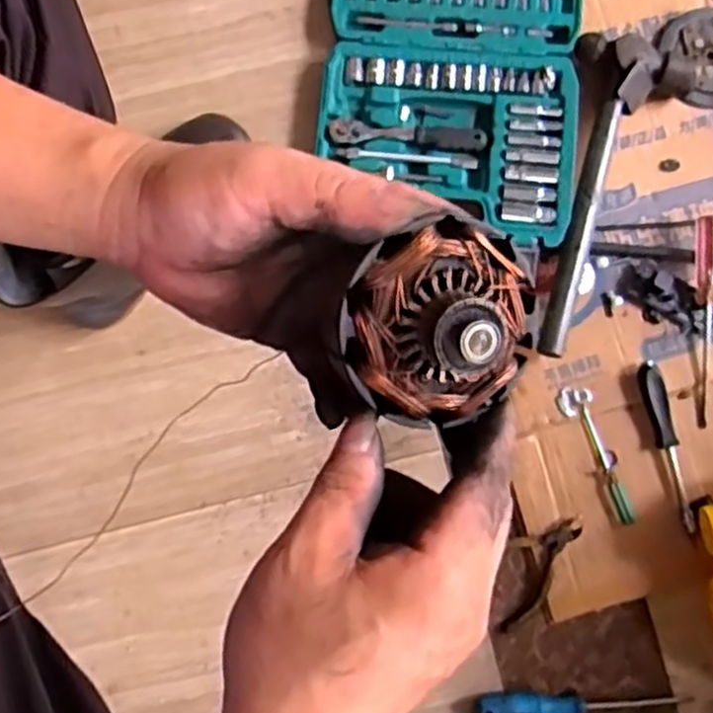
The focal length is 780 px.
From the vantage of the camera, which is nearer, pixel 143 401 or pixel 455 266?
pixel 455 266

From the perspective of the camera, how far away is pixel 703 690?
72.0cm

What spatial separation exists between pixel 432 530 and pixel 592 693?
22.10 inches

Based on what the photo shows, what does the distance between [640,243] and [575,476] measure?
23.7cm

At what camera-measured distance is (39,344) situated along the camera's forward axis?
0.768m

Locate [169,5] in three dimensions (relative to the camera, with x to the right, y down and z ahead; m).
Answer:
(-0.200, -0.376, 0.820)

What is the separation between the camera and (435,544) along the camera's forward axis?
0.252m

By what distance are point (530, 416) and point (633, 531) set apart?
0.459 ft

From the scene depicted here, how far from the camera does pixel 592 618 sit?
0.727 m

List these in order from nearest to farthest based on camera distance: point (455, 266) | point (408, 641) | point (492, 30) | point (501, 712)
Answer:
point (408, 641) → point (455, 266) → point (501, 712) → point (492, 30)

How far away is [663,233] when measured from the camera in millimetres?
756

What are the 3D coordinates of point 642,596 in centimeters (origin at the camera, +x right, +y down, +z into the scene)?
(26.1, 21.9, 71.5)

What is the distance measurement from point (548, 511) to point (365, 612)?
520 mm

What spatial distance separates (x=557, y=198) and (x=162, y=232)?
53.1 centimetres

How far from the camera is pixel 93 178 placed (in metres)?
0.292

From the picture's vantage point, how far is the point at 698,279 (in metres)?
0.733

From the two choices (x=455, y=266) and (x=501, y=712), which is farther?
(x=501, y=712)

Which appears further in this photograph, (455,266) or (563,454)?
(563,454)

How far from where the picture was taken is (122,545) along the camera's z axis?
2.460 feet

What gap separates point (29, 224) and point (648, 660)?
2.174ft

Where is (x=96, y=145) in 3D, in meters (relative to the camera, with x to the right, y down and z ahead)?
(-0.098, -0.079, 0.292)

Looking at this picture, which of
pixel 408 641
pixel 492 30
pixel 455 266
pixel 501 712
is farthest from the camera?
pixel 492 30

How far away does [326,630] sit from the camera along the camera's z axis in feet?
0.789
